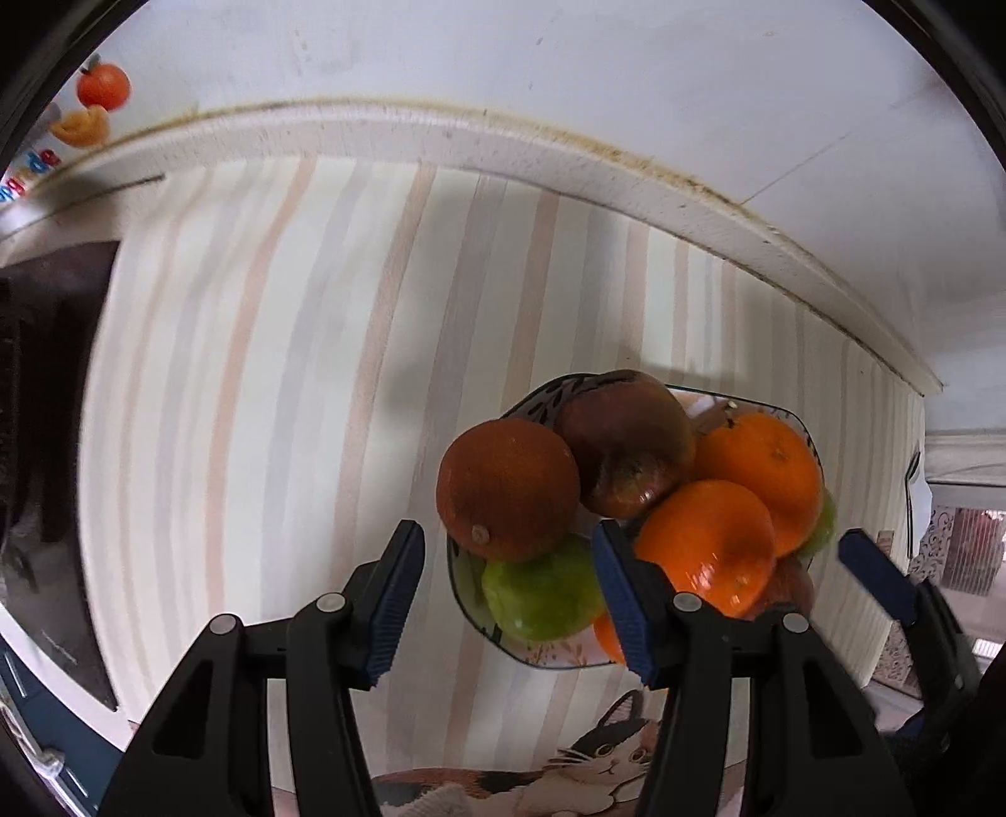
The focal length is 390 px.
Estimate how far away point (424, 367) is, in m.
0.20
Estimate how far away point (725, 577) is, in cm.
11.6
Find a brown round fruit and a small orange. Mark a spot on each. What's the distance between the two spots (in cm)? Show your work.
Brown round fruit: at (508, 483), depth ~ 12.4 cm
Small orange: at (602, 633), depth ~ 16.6 cm
Difference in the image plane ~ 9.6 cm
Depth difference = 16.6 - 12.4 = 4.2 cm
Straight-line distance = sqrt(difference in the image plane**2 + depth difference**2) = sqrt(9.6**2 + 4.2**2) = 10.5 cm
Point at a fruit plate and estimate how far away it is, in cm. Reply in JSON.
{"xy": [707, 410], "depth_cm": 20.1}
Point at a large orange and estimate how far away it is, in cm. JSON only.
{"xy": [756, 452], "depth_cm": 16.0}
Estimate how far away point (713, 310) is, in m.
0.23
